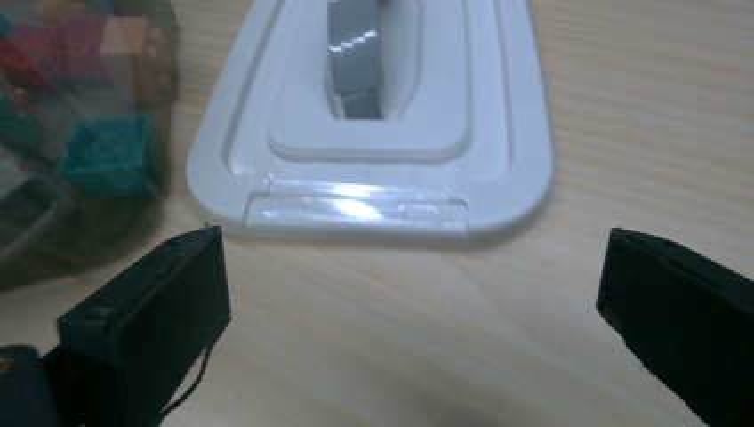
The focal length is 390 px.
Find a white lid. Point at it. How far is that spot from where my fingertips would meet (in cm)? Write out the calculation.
Where the fingertips would meet: at (407, 235), depth ≈ 11.2 cm
White lid: at (372, 134), depth ≈ 18.4 cm
Forward = object depth − fingertip depth = 18.4 − 11.2 = 7.2 cm
Right of the fingertips ≈ -1.1 cm
Down from the fingertips ≈ -4.4 cm
Straight-line distance = √(forward² + right² + down²) = √(7.2² + (-1.1)² + (-4.4)²) = 8.5 cm
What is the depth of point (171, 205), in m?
0.185
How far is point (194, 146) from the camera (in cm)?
18.9
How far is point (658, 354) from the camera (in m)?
0.072
